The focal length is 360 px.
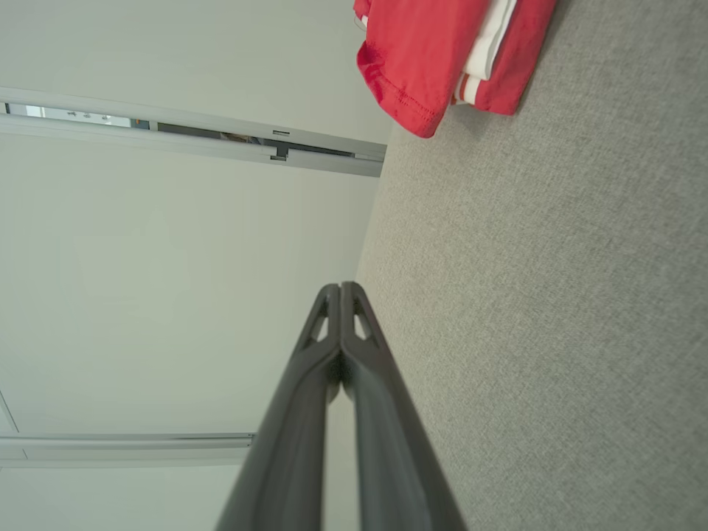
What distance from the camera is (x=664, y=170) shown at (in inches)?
5.66

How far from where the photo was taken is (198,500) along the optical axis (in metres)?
1.041

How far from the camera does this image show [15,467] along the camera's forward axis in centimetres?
108.7

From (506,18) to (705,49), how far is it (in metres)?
0.093

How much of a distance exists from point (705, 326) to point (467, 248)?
0.136 m

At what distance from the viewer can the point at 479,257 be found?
0.242 metres

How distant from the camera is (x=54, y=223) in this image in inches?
30.01

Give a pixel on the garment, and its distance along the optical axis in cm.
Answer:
[439, 56], 22.3 cm

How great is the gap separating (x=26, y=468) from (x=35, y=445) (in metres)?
0.081

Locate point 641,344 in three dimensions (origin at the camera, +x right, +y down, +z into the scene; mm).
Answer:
(115, 31, 150)

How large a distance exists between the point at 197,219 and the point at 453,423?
2.460ft

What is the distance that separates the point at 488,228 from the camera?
0.236 meters

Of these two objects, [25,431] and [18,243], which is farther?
[25,431]

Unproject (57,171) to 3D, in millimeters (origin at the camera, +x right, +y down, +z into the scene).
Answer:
(-626, -199, 709)

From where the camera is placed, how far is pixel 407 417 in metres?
0.065

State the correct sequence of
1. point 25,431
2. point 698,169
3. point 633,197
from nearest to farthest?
point 698,169 < point 633,197 < point 25,431

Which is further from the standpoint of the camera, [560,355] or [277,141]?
[277,141]

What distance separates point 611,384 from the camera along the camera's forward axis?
160 millimetres
